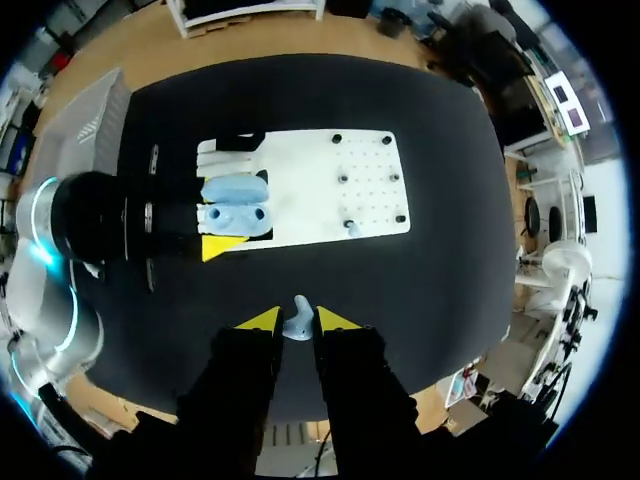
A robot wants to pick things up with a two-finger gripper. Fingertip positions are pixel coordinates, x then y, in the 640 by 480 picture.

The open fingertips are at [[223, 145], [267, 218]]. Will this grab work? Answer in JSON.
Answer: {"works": false, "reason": "finger_hits_object"}

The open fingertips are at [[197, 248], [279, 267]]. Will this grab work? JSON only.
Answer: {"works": false, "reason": "finger_hits_object"}

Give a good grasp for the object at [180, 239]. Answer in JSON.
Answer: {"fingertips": [[193, 231], [216, 273]]}

